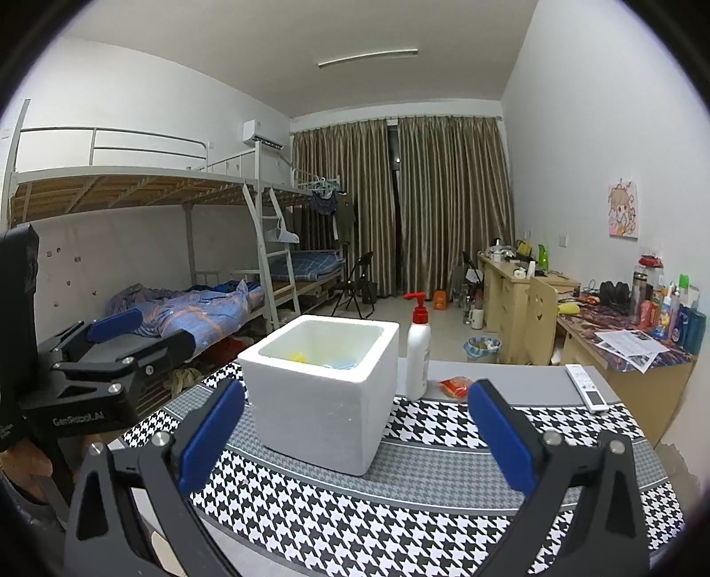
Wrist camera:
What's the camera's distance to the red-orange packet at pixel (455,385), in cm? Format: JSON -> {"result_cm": 47.9}
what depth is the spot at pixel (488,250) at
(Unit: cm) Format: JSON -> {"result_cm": 295.2}
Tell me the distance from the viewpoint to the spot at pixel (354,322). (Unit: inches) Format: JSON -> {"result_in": 17.2}
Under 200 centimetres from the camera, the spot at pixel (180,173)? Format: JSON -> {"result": true}
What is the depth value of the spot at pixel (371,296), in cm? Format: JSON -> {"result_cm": 362.7}
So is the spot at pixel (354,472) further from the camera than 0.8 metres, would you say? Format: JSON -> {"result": false}
